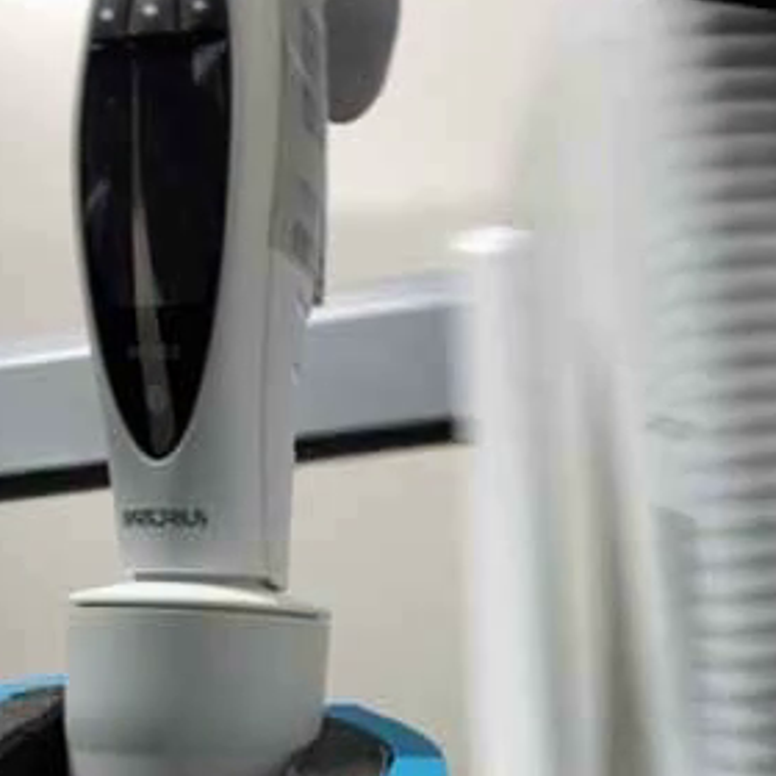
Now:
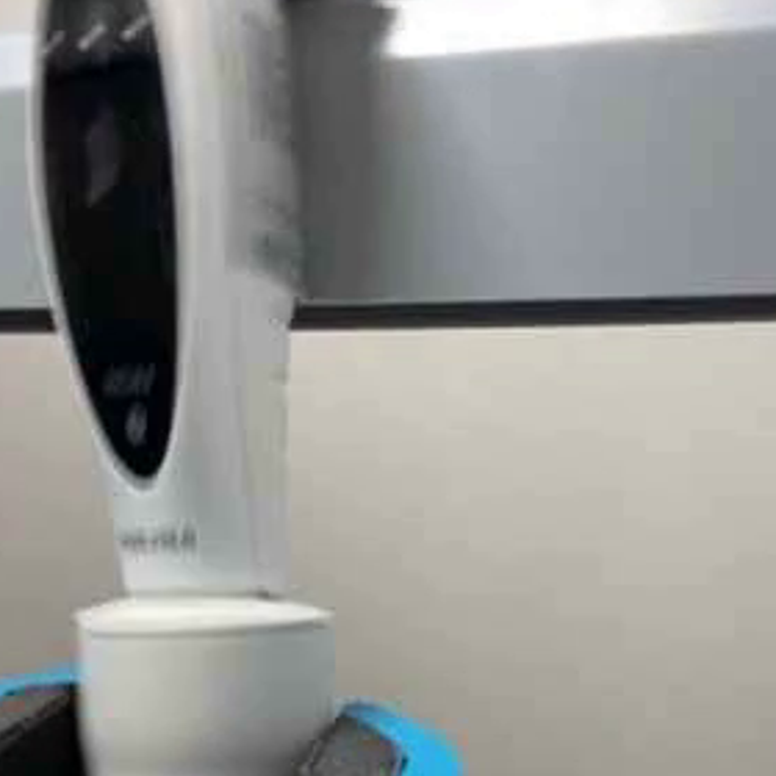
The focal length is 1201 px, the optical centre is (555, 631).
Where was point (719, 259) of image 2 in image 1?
[303, 416]
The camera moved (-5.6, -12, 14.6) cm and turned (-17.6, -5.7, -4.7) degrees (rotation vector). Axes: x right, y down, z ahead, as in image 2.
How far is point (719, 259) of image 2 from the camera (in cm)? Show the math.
In image 1: (303, 416)
Lens distortion: small
With the camera's turn undone = (303, 416) rotated by (17.6, 5.7, 4.7) degrees = (441, -11)
Disparity in x = 441 − 719 = -278 px
Pixels from centre = 441 − 555 = -114 px
Depth = (focal length × move right − pixels from centre × move ahead) ÷ disparity = (1201 × (-5.6) − (-114) × 14.6) ÷ (-278) = (-6725.6 − (-1664.4)) ÷ (-278) = -5061.2 ÷ (-278) = 18.2 cm
